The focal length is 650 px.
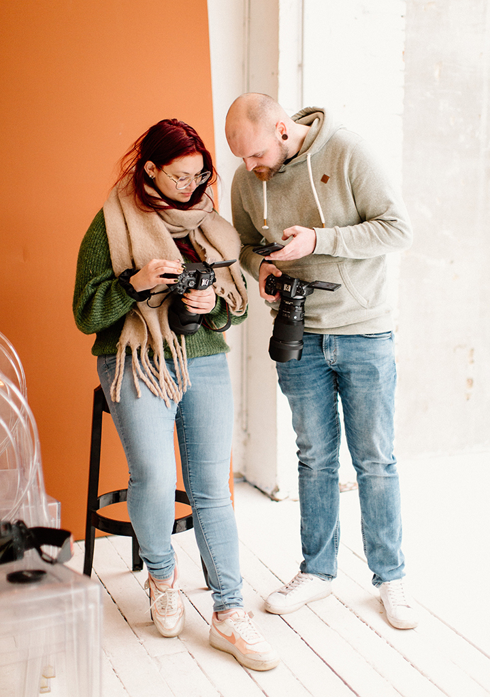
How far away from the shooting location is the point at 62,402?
2340 mm

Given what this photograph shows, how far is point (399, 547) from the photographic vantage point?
1.93 metres

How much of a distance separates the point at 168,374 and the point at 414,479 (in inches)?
74.4

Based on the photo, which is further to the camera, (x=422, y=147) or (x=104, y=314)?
(x=422, y=147)

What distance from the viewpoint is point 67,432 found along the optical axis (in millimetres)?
2363

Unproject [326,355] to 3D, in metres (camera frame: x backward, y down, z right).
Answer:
(-1.83, 0.02, 0.23)

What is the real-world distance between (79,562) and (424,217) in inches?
90.8

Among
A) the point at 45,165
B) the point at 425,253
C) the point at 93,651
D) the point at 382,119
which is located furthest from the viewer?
the point at 425,253

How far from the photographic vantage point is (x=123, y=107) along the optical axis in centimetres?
229

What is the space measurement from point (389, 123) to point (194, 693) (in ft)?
7.63

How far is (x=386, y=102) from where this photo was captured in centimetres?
279

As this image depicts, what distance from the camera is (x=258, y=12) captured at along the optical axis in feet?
8.86

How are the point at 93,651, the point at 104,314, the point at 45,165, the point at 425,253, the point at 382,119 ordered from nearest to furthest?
the point at 93,651
the point at 104,314
the point at 45,165
the point at 382,119
the point at 425,253

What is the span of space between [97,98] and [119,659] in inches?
70.5

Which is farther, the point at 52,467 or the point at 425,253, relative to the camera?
the point at 425,253

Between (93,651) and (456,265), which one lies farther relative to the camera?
(456,265)

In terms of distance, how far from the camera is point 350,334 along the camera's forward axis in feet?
5.88

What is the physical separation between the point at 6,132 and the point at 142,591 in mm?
1583

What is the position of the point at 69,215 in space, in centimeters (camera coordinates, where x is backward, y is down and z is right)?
(-227, -47, -62)

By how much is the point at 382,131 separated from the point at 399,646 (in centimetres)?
205

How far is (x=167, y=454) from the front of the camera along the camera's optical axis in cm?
169

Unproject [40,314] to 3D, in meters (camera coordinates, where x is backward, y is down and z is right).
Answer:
(-2.27, -0.12, -0.72)

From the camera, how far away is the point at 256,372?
2920 mm
